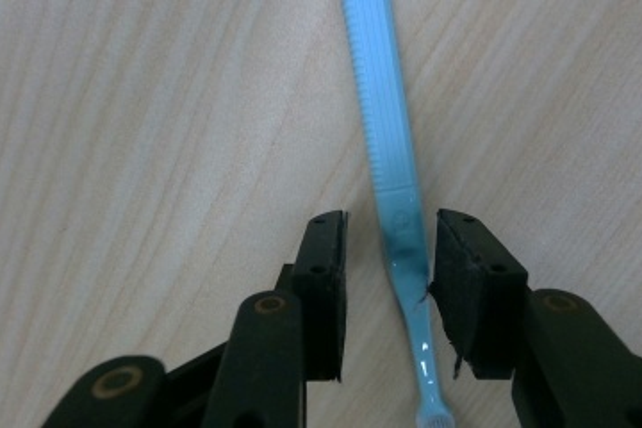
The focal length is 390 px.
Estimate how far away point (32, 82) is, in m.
0.114
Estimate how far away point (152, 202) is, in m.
0.121
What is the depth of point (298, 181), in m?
0.117
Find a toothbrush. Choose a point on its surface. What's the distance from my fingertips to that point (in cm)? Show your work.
Where the fingertips would meet: pixel (393, 239), depth: about 11.4 cm
Toothbrush: pixel (370, 20), depth: about 10.2 cm
Forward = object depth - fingertip depth = 10.2 - 11.4 = -1.2 cm
Right of the fingertips: about -0.7 cm
Down from the fingertips: about -5.9 cm
Total distance = sqrt(forward^2 + right^2 + down^2) = sqrt((-1.2)^2 + (-0.7)^2 + (-5.9)^2) = 6.1 cm
